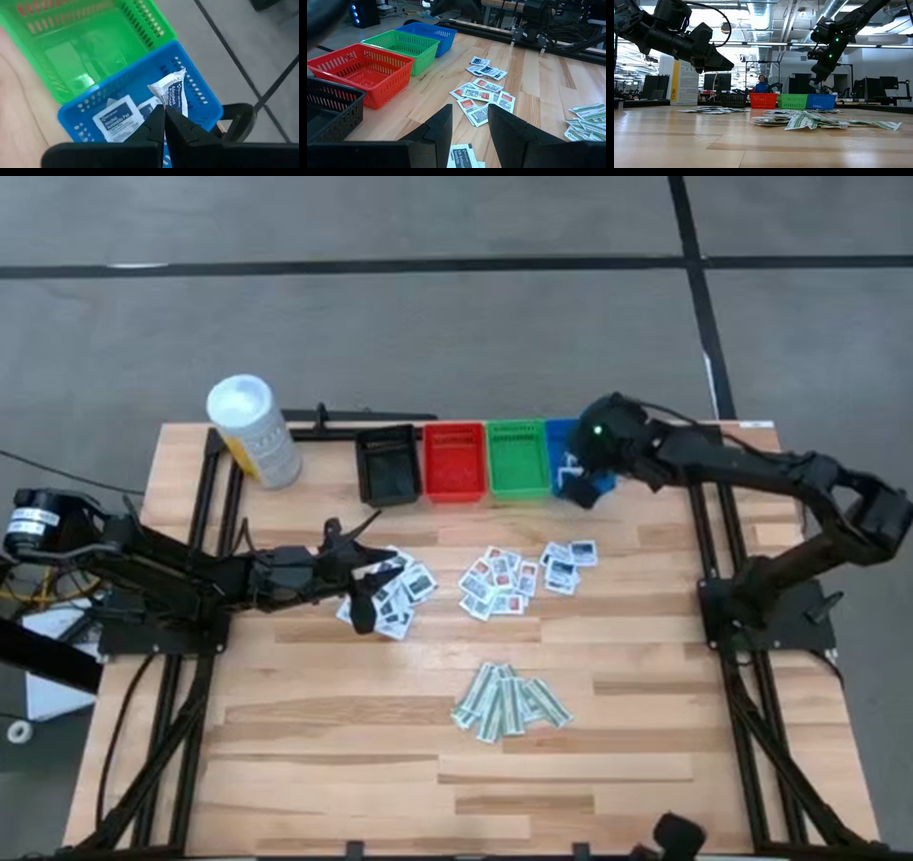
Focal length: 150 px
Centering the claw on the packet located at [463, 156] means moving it 0.2 cm left and 10.4 cm down.
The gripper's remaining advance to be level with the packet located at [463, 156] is 6.2 cm.
